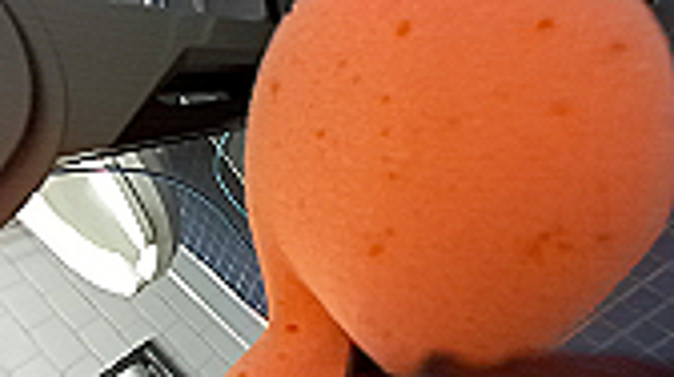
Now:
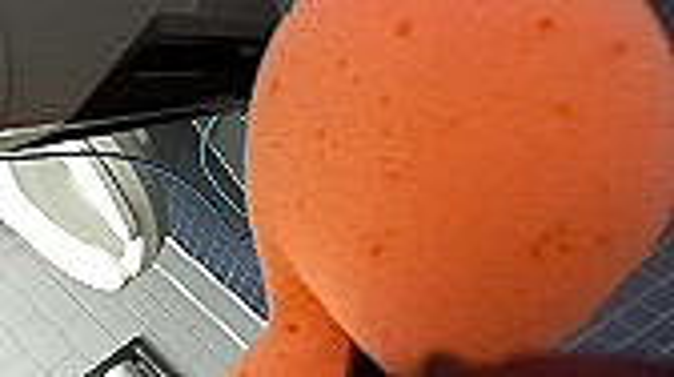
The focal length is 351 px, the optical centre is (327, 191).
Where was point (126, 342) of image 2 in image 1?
[137, 346]
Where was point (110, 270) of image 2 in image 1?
[126, 276]
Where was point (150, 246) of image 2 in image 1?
[164, 254]
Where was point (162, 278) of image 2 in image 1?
[173, 283]
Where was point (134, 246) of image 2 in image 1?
[149, 253]
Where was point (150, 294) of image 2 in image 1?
[162, 299]
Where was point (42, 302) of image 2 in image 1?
[57, 304]
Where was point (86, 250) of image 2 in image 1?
[102, 255]
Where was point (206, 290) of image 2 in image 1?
[214, 294]
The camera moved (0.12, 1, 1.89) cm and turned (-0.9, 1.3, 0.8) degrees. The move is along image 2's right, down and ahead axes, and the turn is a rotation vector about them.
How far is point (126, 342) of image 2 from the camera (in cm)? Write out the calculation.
Same point in image 1: (137, 346)
Lens distortion: small
With the camera's turn undone = (137, 346) rotated by (0.9, -1.3, -0.8) degrees = (130, 344)
Disparity in x = 130 - 126 = 4 px, too small to triangulate
Depth: about 91.1 cm
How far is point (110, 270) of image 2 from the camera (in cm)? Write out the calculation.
Same point in image 1: (126, 276)
Lens distortion: small
With the camera's turn undone = (126, 276) rotated by (0.9, -1.3, -0.8) degrees = (117, 274)
Disparity in x = 117 - 110 = 7 px, too small to triangulate
Depth: about 67.6 cm
